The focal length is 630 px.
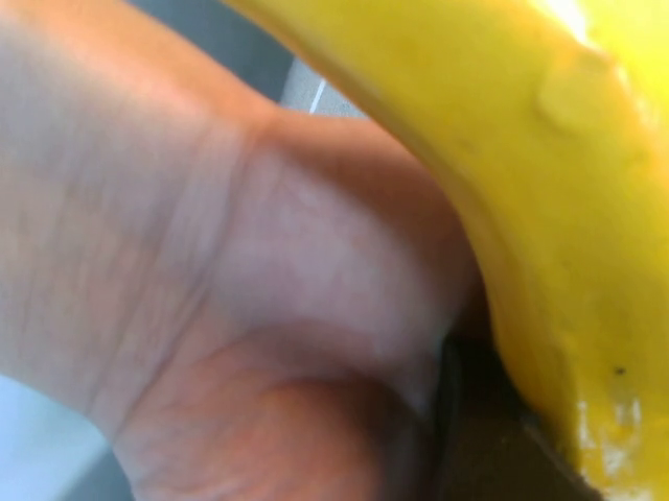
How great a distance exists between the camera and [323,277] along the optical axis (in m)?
0.11

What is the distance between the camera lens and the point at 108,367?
0.363 feet

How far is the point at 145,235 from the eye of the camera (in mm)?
106

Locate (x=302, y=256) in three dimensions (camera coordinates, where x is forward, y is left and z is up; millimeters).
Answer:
(107, 5, 1)

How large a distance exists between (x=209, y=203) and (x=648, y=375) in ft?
0.23

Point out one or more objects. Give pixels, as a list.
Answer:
- banana [544,157]

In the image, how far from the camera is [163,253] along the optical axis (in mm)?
106

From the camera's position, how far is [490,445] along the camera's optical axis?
7.5 cm

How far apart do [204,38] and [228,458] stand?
13.33 inches

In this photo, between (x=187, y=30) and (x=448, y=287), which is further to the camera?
(x=187, y=30)

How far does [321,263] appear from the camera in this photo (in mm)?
107

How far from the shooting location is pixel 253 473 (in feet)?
0.34

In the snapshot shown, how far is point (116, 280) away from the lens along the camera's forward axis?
0.11m

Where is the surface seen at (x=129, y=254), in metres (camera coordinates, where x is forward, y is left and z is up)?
(0.106, 0.034, 0.002)

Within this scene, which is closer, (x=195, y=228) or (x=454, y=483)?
(x=454, y=483)

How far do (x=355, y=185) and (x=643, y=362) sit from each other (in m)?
0.05
